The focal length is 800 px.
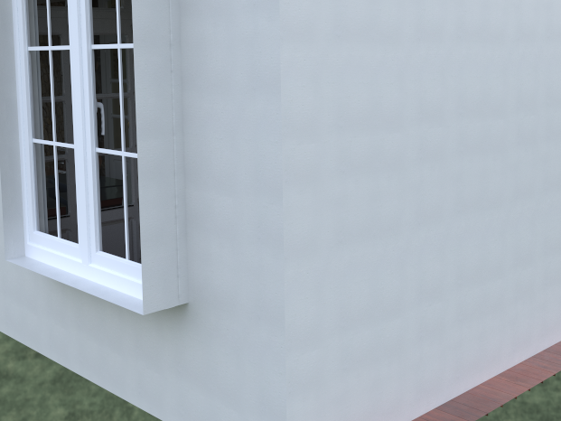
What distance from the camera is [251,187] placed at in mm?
3551

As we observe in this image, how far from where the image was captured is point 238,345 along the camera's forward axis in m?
3.78

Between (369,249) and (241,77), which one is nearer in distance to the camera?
(241,77)

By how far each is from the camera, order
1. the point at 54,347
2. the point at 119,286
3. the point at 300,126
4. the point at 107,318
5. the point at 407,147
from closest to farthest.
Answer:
the point at 300,126 → the point at 407,147 → the point at 119,286 → the point at 107,318 → the point at 54,347

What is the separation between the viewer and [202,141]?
3765mm

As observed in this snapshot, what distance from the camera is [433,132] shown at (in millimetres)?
4074

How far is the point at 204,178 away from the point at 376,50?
101 centimetres

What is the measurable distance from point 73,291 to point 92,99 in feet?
4.20

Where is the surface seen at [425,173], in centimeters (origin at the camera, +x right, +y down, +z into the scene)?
(74, -19, 407)

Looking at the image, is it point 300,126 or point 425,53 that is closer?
point 300,126

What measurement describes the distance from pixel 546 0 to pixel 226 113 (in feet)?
7.52

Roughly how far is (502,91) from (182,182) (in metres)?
1.91

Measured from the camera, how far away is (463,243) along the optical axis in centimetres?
439

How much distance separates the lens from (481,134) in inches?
172

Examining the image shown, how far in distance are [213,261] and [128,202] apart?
8.87 ft

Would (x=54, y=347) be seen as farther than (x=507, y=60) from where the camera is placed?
Yes

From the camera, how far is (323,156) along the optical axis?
355 cm

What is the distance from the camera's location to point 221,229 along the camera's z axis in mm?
3753

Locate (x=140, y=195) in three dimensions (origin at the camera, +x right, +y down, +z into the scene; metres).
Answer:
(-0.65, -0.07, 3.75)

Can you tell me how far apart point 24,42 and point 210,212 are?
5.93 ft

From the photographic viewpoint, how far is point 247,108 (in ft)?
11.5

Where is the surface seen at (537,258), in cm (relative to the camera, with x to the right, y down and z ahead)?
(160, 30, 496)

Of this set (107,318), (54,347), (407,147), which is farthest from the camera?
(54,347)
